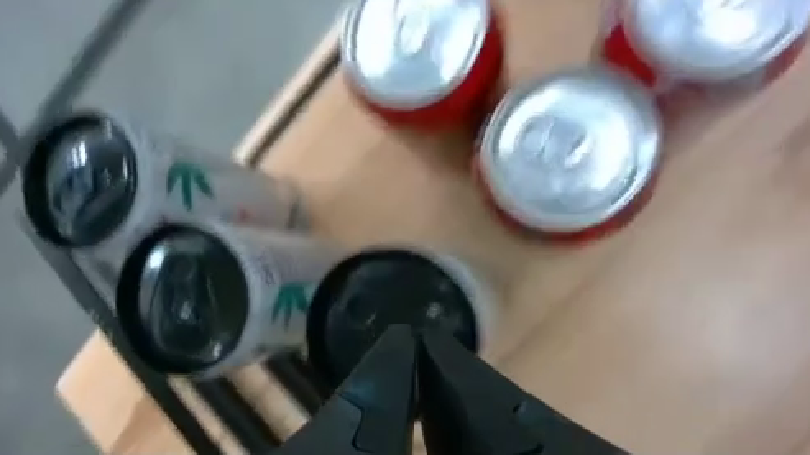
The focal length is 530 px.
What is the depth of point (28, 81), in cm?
157.3
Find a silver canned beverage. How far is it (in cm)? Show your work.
Location: (217, 283)
Opposite edges: (215, 374), (235, 228)
Size in the image = sqrt((235 - 215)**2 + (374 - 228)**2) = 147 px
True size ~ 5.0 cm
Distance = focal length * true size / size in the image = 530 * 5.0 / 147 = 18.0 cm
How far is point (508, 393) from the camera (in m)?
0.074
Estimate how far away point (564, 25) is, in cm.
29.2
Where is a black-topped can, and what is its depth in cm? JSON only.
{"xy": [414, 286], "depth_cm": 15.9}
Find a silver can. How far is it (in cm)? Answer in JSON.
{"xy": [115, 179], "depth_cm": 19.3}
